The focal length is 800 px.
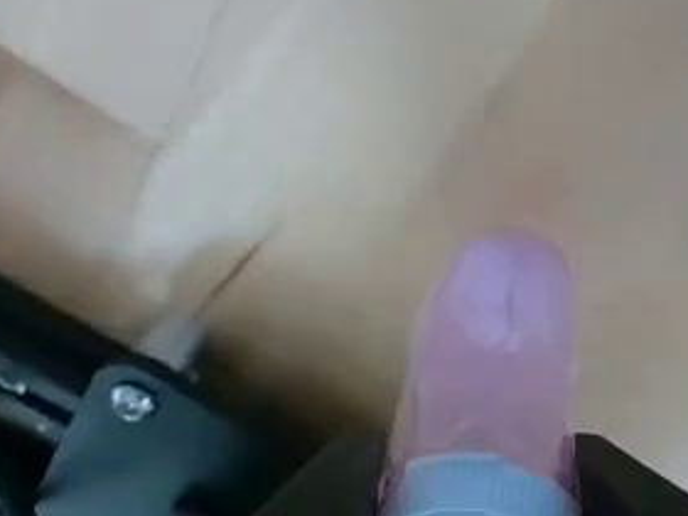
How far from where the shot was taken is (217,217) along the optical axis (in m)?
0.18

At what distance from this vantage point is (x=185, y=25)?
0.15m

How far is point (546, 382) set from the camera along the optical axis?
0.11 metres

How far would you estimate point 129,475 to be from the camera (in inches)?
7.63

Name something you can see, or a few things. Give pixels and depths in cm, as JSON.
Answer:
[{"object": "pink medicine bottle", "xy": [480, 441], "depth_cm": 9.4}]

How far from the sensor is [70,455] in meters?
0.20

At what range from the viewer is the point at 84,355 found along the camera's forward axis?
199mm

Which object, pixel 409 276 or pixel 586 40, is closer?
pixel 586 40

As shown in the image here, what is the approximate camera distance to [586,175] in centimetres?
14.6

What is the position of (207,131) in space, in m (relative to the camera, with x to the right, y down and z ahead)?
(-0.027, -0.025, 0.165)

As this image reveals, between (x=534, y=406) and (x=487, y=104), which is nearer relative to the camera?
(x=534, y=406)

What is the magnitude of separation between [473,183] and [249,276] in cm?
5.8

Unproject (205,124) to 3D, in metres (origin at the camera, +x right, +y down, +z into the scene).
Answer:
(-0.027, -0.026, 0.164)

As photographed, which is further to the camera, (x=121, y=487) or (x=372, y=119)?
(x=121, y=487)

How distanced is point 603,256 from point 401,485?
81 millimetres

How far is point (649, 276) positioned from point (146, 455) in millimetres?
121

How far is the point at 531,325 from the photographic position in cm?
11.6

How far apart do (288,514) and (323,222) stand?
0.322ft
